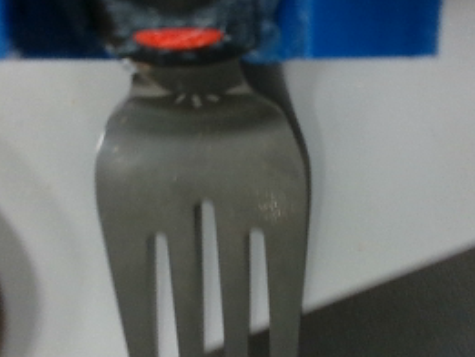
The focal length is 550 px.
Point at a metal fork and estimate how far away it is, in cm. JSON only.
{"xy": [193, 137], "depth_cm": 8.8}
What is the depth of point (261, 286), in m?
0.131
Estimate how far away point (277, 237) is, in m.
0.117
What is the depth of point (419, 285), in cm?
33.4
